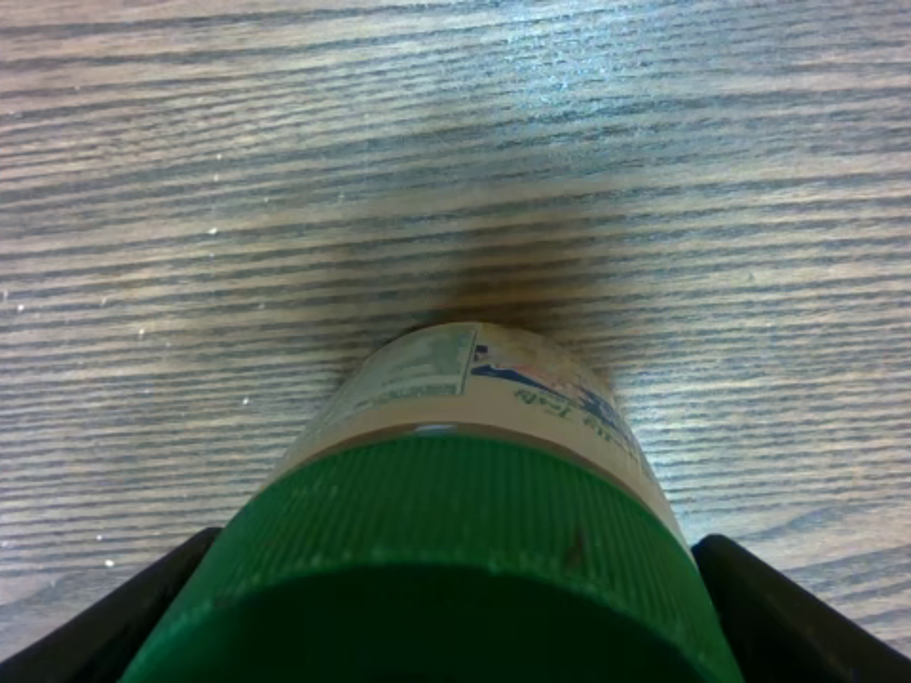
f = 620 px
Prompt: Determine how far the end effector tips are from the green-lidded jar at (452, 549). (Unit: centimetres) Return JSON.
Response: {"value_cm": 4}

